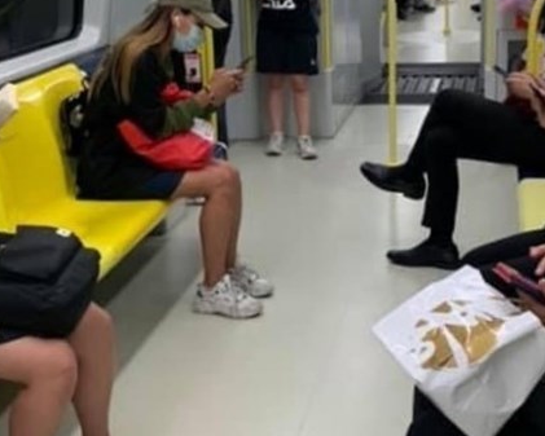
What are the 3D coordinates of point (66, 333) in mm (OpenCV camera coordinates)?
(-510, 285, 3127)

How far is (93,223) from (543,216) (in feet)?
5.13

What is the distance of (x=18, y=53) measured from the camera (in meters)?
5.15

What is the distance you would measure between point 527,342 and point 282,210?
419 centimetres

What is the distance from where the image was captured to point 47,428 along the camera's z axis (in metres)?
3.11

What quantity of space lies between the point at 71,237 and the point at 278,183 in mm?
3831

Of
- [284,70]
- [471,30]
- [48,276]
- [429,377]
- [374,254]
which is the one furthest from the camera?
[471,30]

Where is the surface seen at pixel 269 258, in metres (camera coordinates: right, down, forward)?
(-0.01, 0.18, 5.63)

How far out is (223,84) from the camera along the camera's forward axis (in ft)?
16.3

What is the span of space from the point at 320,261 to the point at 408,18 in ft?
35.9

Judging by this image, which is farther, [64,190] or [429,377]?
[64,190]

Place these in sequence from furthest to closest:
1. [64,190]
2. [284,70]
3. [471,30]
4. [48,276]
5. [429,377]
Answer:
1. [471,30]
2. [284,70]
3. [64,190]
4. [48,276]
5. [429,377]

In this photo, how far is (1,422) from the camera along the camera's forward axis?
3906mm

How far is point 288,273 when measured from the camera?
5.40m

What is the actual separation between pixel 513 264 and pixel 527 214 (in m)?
1.08

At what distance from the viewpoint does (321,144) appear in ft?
26.4

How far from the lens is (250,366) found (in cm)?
437

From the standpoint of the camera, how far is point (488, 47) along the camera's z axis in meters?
8.07

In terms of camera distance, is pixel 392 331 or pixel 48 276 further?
pixel 48 276

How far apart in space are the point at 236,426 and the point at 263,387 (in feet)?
1.07

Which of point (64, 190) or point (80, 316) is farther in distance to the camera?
point (64, 190)

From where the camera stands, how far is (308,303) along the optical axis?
5003 mm

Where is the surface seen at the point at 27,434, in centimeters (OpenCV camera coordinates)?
(-60, 53, 311)
